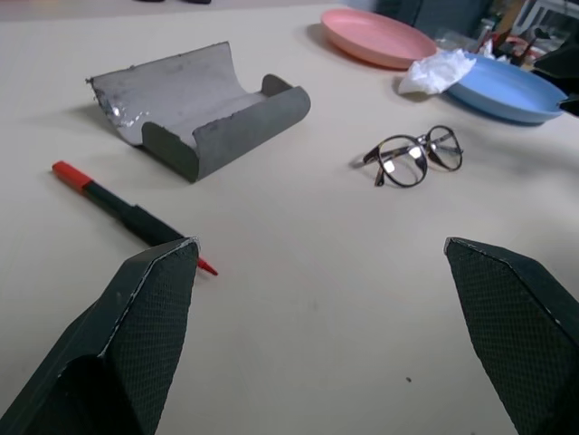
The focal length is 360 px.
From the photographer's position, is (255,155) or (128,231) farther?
(255,155)

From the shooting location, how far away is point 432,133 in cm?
38.2

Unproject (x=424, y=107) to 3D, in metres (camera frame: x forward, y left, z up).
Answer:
(0.432, -0.166, 0.139)

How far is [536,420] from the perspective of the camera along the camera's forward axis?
0.064 m

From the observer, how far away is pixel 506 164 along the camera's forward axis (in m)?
0.364

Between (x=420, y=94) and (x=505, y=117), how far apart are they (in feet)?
0.361

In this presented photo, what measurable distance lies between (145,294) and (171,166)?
0.687ft

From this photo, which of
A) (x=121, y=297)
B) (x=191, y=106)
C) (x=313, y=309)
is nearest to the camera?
(x=121, y=297)

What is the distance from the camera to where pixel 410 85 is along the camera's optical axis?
43.3cm

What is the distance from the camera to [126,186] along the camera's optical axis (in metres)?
0.238

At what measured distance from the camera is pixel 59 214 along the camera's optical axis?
21.1 cm

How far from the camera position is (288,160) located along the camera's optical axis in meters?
0.296

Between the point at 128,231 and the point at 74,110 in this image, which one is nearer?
the point at 128,231

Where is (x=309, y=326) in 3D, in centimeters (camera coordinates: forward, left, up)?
(18.8, -1.1, -5.7)

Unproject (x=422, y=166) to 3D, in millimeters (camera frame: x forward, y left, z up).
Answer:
(312, -118, 48)

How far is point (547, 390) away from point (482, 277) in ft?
0.089

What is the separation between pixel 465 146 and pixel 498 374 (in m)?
0.349

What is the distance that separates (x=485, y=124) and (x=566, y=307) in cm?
43.7

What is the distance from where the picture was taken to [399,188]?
0.297 meters

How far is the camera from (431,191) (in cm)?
30.3

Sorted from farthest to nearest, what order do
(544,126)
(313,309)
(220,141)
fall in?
(544,126), (220,141), (313,309)

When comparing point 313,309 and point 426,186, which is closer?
point 313,309

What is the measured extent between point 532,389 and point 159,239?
0.178 m
